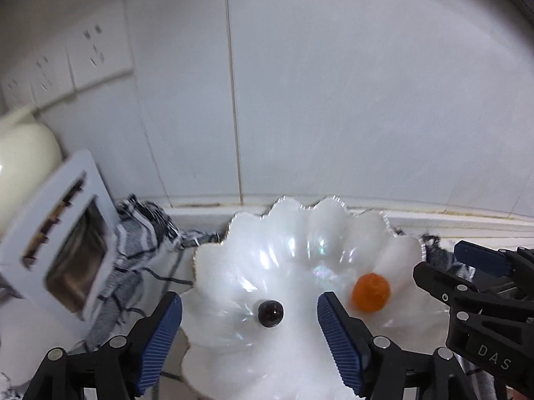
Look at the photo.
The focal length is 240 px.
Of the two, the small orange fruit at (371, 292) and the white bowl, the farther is the small orange fruit.
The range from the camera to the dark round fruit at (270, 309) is 0.234 meters.
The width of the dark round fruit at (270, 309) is 0.026 meters.
